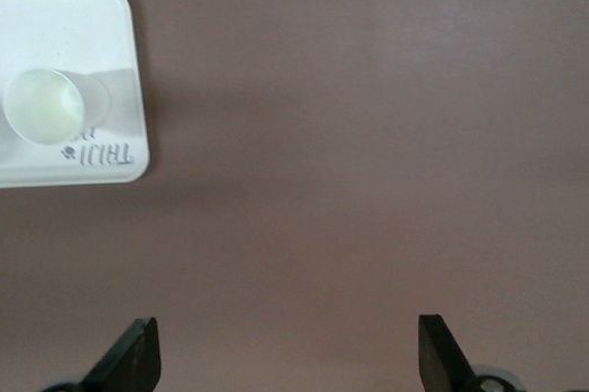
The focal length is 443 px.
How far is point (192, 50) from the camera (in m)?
0.489
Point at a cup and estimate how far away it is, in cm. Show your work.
Pixel: (46, 106)
Edge pixels: (55, 71), (55, 144)
Size in the image = 144 - 71 = 73 px
Real size: about 7.8 cm
Distance = focal length * real size / size in the image = 443 * 7.8 / 73 = 47.3 cm
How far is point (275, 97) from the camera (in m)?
0.502
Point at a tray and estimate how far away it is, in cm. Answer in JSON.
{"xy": [77, 15], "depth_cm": 47.7}
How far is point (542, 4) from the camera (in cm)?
48.1
